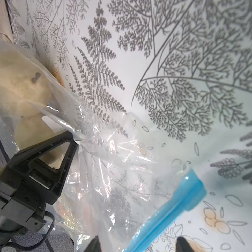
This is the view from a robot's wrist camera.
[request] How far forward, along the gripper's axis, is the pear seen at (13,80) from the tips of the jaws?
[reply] 0.151 metres
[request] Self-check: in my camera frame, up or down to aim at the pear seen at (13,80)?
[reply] up
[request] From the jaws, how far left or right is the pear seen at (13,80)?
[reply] left: 0.145 metres
